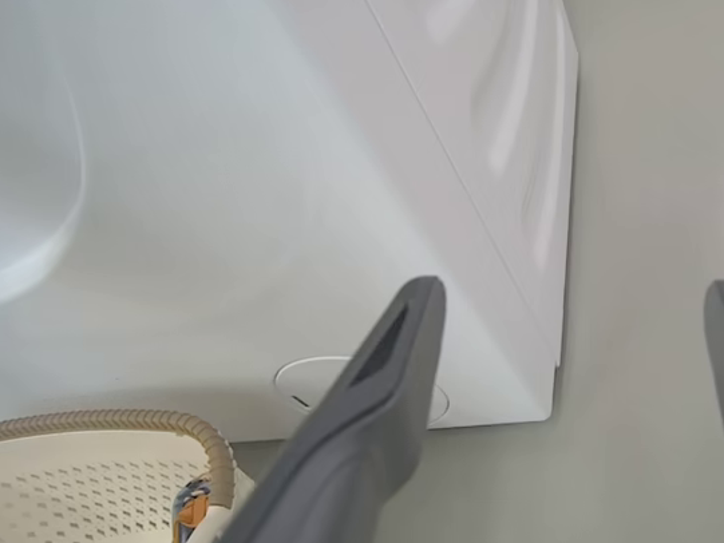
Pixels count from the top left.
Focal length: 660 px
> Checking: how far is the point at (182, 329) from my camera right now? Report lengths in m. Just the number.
0.416
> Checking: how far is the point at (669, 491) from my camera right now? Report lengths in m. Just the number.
0.383
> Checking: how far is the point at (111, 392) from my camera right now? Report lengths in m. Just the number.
0.511
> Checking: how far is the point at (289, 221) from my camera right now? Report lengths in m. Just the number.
0.312
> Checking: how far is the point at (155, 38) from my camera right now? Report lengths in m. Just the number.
0.245
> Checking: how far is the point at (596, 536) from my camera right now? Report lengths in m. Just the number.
0.393
